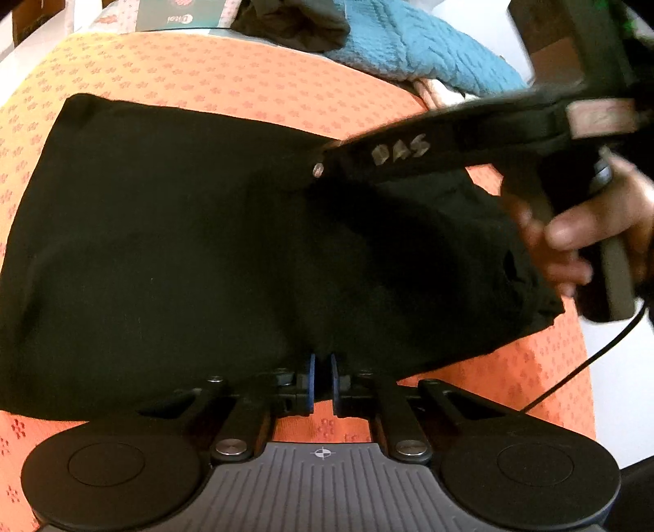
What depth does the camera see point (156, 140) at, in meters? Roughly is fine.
0.17 meters
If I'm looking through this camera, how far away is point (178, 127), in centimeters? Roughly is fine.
18 centimeters
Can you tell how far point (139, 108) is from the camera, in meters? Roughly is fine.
0.17 meters
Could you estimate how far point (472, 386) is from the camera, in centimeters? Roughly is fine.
22 centimeters
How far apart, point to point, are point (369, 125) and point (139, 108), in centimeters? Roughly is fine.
23 centimeters
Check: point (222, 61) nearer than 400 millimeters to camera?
yes
